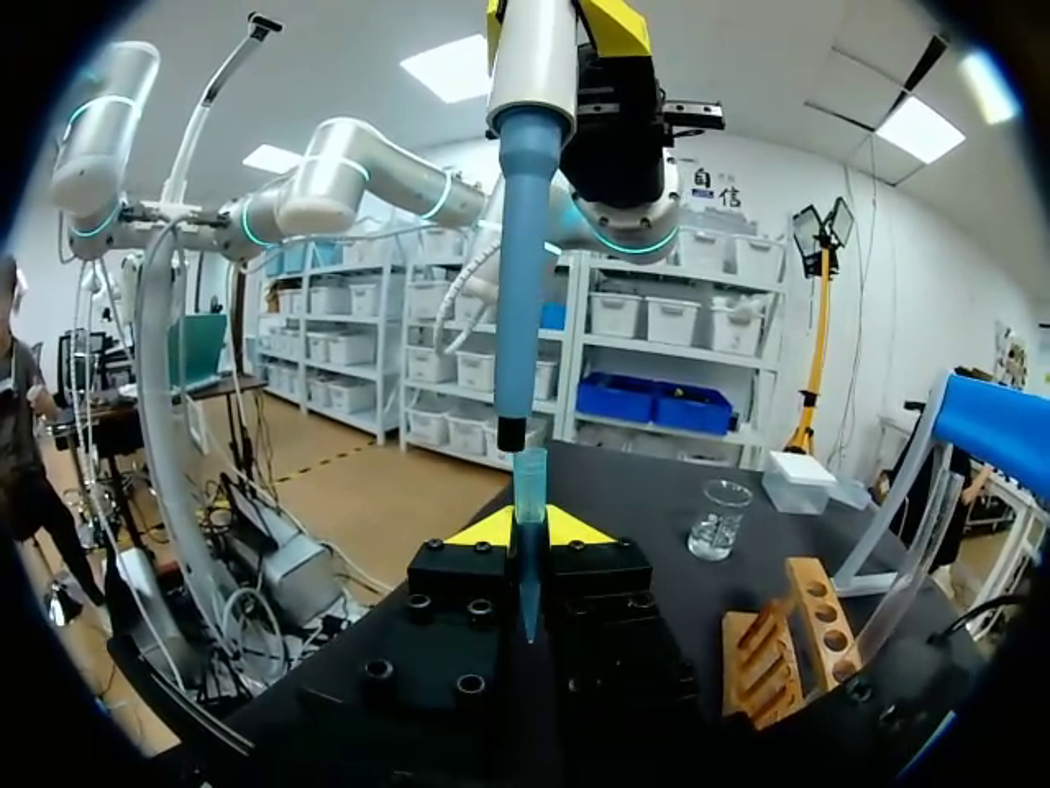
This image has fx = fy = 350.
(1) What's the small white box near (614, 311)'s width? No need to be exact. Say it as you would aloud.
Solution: twenty-five centimetres
